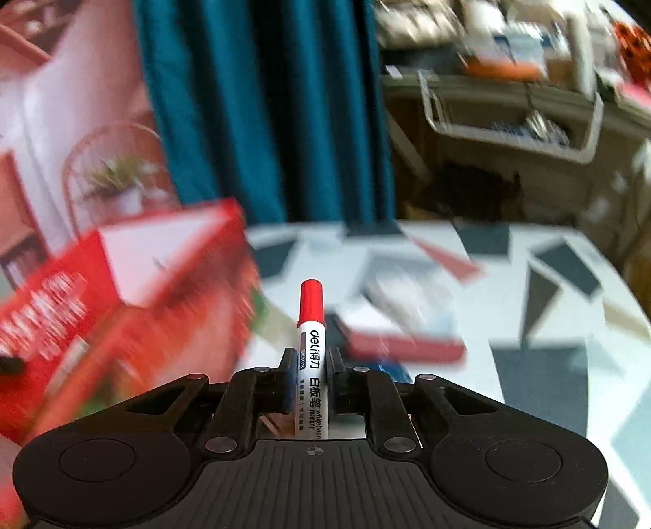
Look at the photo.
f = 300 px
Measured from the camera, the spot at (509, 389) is 203 millimetres away.
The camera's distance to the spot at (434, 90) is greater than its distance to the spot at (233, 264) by 211 millimetres.
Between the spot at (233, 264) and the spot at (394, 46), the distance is 614 millimetres.
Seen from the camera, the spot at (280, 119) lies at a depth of 478 millimetres.
